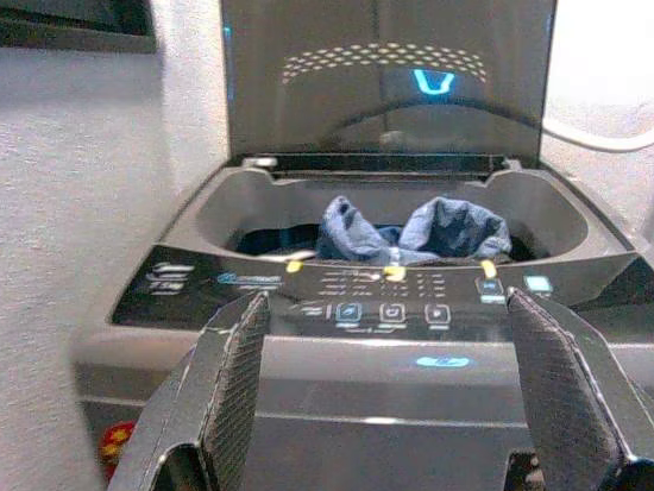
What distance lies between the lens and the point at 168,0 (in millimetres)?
762

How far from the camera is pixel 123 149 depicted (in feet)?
2.25

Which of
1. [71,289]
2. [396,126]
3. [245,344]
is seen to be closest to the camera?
[245,344]

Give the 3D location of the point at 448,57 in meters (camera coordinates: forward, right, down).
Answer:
(0.638, 0.160, -0.246)

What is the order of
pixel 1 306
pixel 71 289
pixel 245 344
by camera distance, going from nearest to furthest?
pixel 245 344
pixel 1 306
pixel 71 289

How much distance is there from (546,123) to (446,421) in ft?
1.63

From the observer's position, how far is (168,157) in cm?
84.6

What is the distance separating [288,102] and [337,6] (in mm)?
137

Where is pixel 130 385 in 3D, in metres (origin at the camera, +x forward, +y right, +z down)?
(0.341, -0.139, 0.099)

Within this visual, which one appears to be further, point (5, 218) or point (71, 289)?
point (71, 289)

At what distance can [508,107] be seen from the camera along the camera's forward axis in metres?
0.65

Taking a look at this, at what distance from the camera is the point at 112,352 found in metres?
0.34

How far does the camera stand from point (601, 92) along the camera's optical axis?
784 mm

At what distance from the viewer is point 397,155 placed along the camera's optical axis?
678 millimetres

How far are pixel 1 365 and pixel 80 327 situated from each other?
0.17m

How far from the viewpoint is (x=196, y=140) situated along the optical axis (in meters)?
0.85

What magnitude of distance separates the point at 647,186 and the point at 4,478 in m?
0.99

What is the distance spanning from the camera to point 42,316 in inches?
19.99

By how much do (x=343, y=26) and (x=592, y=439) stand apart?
2.101ft

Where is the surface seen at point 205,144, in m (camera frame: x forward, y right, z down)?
(0.857, -0.215, -0.178)

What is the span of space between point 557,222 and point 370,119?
0.28m

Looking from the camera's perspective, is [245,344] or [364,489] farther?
[364,489]

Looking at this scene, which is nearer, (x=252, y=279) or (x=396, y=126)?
(x=252, y=279)
